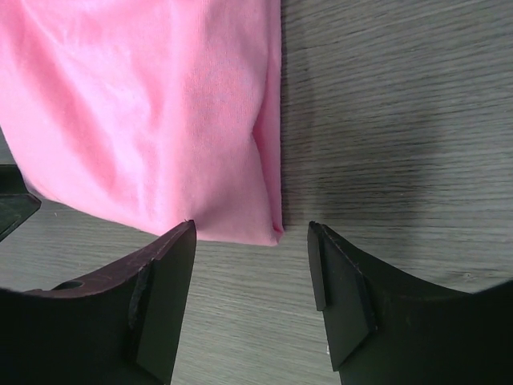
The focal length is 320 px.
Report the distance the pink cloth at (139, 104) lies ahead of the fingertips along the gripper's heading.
1.6 inches
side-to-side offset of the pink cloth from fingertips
left: 2.0 inches
